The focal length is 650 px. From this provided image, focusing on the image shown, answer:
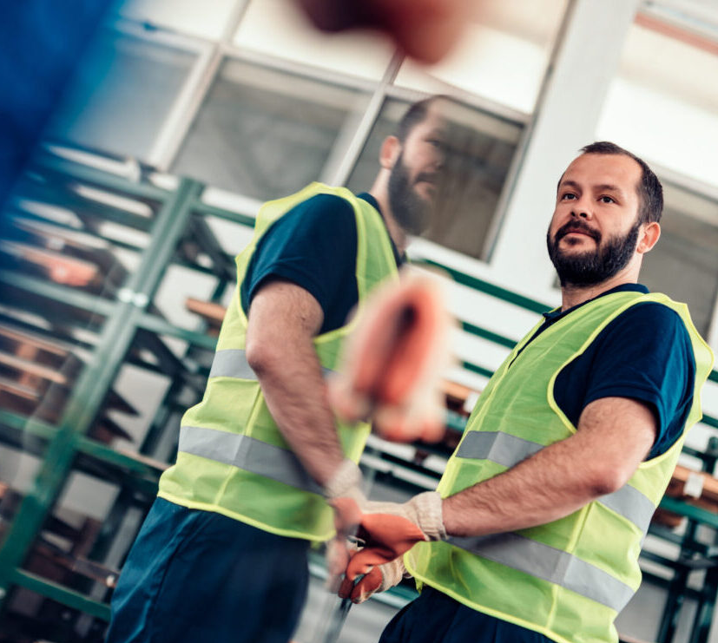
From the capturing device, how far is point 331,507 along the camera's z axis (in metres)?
0.33

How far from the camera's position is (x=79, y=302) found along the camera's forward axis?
0.98 ft

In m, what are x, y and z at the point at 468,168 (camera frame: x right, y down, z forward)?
(0.08, -0.11, 0.45)

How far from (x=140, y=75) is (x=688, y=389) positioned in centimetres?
67

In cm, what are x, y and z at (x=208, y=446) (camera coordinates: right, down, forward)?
(-13, 11, 56)

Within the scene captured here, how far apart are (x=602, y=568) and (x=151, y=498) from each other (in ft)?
6.71

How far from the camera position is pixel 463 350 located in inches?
91.7

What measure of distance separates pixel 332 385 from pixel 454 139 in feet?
0.63

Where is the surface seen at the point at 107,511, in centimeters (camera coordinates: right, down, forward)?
(-95, 72, 243)

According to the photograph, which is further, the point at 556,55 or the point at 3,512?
the point at 556,55

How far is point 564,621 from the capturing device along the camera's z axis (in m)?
0.70

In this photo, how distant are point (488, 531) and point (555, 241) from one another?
0.95 feet

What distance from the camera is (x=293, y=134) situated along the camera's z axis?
426 mm

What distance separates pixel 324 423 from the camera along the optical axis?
0.34 m

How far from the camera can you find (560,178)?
55 centimetres

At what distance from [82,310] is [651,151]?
173 centimetres

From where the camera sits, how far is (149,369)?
2.34 metres

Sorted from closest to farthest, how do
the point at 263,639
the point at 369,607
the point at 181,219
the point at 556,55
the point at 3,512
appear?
the point at 3,512, the point at 263,639, the point at 181,219, the point at 369,607, the point at 556,55

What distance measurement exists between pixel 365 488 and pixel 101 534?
7.60 ft

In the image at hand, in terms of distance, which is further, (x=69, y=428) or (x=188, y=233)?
(x=188, y=233)

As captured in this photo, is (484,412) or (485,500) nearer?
(485,500)

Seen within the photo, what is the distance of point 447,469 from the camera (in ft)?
2.75

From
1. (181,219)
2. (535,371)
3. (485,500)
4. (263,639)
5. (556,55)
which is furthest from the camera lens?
(556,55)
